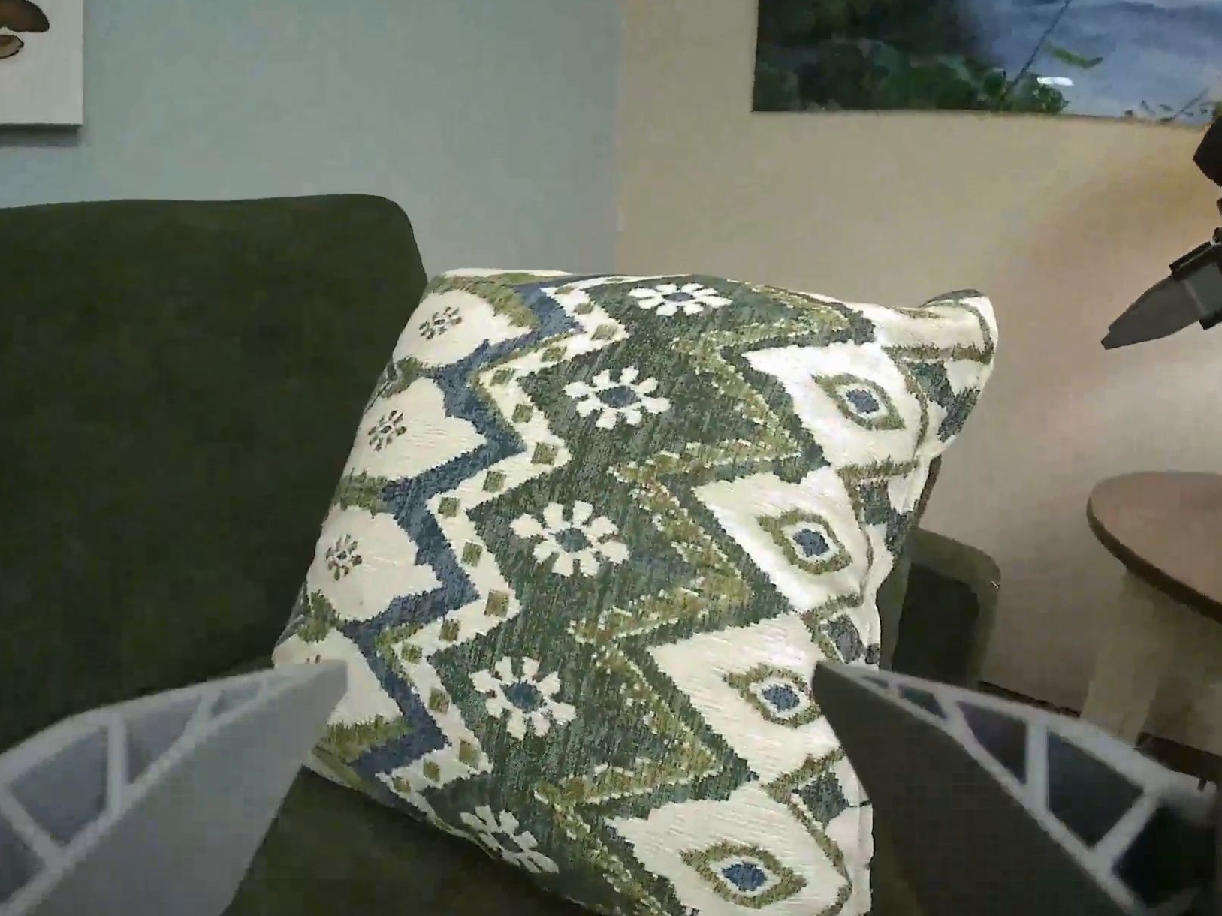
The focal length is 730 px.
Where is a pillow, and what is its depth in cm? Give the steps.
Pixel: (629, 499)
Edges: (547, 885), (685, 278)
Apparent size = √((685 − 547)² + (885 − 278)²) = 622 px
Real size ≈ 35.2 cm
Depth = focal length × real size / apparent size = 730 × 35.2 / 622 = 41.3 cm
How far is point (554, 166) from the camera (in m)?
1.52
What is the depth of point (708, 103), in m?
1.55
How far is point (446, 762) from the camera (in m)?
0.38
